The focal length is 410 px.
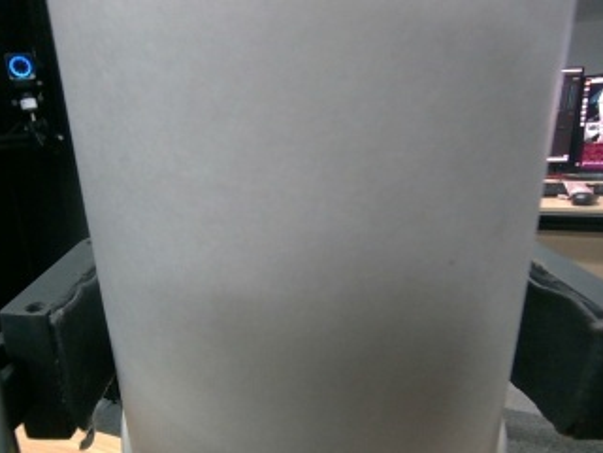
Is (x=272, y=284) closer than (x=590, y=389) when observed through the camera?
Yes

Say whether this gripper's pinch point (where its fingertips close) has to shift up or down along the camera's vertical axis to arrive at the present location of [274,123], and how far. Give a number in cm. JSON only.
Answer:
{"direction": "up", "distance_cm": 1.7}

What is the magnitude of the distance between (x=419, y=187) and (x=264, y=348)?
26mm

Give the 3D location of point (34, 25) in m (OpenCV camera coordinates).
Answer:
(-0.759, -0.572, 1.098)

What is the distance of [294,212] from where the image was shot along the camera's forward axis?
0.044 m

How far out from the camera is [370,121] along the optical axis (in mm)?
41

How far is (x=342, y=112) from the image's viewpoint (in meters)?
0.041

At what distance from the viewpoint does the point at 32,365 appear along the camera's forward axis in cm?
6.0

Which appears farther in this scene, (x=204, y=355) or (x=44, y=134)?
(x=44, y=134)

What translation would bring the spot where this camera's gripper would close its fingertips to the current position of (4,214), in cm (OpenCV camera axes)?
(-85.8, -4.2, 99.8)

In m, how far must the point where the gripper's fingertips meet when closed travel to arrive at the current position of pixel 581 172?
1.910

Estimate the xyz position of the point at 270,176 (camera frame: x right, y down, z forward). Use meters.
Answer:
(-0.003, -0.005, 0.043)

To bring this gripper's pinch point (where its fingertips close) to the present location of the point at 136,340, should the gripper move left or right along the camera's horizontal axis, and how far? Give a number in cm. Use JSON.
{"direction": "left", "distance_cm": 2.3}

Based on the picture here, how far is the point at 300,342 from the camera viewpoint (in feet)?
0.161

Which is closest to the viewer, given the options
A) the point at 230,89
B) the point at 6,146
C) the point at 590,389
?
the point at 230,89

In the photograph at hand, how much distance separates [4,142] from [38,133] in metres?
0.096

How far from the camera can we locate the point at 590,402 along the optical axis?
0.225 ft

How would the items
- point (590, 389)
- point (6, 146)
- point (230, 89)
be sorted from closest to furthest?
point (230, 89) → point (590, 389) → point (6, 146)

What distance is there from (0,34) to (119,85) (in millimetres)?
1394

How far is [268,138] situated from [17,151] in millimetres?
1377

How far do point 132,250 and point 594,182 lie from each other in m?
1.816

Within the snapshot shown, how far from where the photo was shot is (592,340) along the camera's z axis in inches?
2.59

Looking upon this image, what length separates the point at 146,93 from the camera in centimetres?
4.3

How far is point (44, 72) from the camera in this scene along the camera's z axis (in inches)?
44.55

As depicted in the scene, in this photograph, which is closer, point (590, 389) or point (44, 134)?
point (590, 389)

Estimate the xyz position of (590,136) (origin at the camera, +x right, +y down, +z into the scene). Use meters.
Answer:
(1.094, -0.341, 1.641)

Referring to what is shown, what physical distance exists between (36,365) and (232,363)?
0.034 meters
